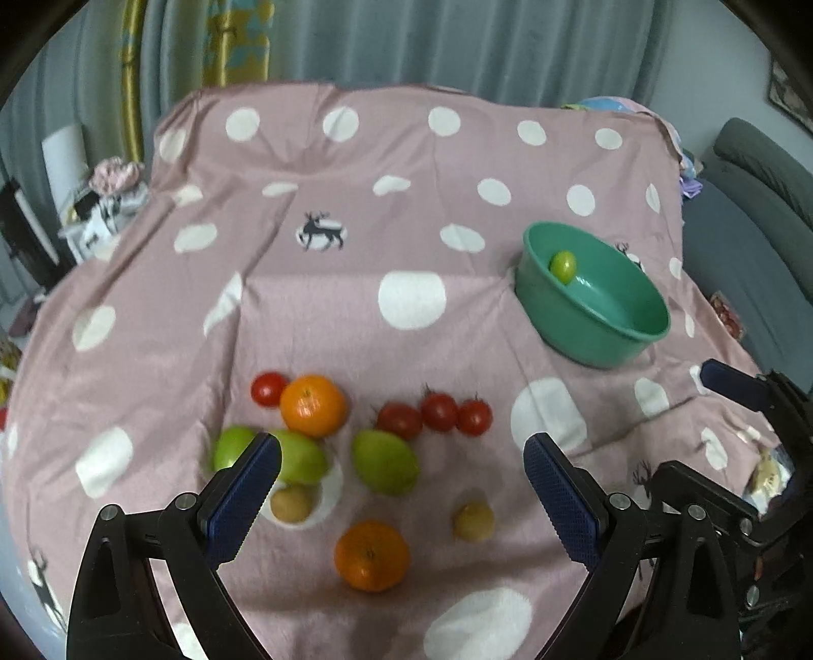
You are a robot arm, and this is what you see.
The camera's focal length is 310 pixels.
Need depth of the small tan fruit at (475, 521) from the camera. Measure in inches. about 6.7 inches
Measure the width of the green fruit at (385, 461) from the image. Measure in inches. about 1.7 inches
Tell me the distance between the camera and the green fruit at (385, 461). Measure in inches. about 7.1 inches
